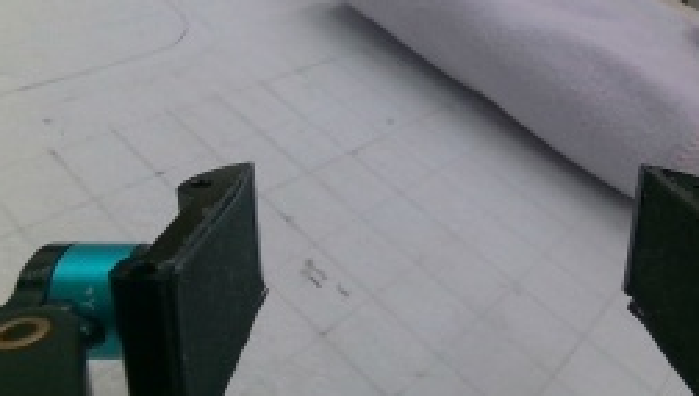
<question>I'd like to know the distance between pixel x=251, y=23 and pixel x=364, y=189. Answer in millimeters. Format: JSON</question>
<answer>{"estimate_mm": 108}</answer>
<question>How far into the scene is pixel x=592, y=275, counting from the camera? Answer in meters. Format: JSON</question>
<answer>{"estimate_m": 0.187}</answer>
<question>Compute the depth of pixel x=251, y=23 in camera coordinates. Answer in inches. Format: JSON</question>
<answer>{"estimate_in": 10.2}</answer>
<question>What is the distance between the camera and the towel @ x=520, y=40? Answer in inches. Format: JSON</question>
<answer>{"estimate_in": 8.7}</answer>
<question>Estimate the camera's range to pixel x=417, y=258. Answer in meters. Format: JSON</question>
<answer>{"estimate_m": 0.176}</answer>
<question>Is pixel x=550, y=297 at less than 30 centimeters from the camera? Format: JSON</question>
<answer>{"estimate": true}</answer>
